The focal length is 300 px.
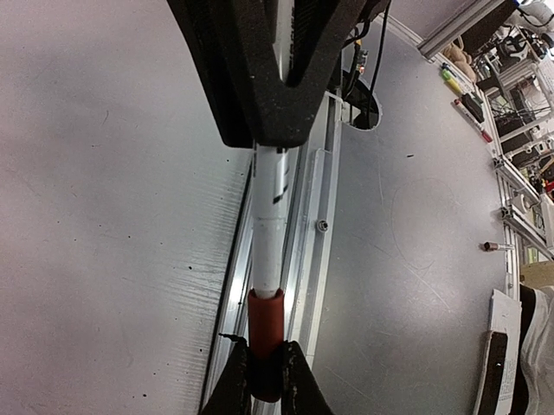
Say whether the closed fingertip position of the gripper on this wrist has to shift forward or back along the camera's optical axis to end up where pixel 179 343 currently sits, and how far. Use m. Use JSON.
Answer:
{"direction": "forward", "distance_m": 0.118}

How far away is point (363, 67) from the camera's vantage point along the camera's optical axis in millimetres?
400

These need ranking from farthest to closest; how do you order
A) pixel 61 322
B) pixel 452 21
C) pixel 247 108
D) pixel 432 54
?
pixel 432 54
pixel 452 21
pixel 61 322
pixel 247 108

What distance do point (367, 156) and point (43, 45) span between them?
40.5 cm

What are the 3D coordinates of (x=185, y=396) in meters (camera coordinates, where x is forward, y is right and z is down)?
(0.199, -0.069, 0.159)

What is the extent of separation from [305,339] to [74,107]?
30.4 cm

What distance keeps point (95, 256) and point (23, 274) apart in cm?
6.8

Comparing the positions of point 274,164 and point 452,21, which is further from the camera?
point 452,21

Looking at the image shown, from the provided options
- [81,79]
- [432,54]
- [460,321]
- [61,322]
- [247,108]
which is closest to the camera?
[247,108]

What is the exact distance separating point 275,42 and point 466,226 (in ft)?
1.507

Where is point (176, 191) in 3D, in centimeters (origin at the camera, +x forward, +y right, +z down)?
(24.8, -8.1, -0.9)

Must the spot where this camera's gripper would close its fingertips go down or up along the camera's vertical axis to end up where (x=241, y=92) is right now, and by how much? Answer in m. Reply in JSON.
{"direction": "up", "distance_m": 0.078}

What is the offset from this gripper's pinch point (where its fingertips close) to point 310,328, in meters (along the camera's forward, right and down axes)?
(0.153, 0.036, 0.062)

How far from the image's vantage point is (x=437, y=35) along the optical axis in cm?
47.8

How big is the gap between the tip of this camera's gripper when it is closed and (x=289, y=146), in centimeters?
6.9

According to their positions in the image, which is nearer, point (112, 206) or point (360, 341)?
point (112, 206)

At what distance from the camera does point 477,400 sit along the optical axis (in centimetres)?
30.6

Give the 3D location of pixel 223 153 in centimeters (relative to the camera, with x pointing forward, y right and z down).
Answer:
(27.7, -4.4, -4.7)

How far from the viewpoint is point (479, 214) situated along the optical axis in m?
0.430

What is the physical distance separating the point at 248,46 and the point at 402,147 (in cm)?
37.4

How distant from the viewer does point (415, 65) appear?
48.8 centimetres

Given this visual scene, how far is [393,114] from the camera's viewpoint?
0.395 m

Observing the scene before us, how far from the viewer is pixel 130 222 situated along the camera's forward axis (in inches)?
8.86

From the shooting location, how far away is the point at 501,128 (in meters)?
1.641

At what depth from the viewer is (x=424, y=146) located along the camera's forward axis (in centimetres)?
40.6

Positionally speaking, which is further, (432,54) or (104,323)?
(432,54)

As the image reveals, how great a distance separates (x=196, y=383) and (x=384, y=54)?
54.1 centimetres
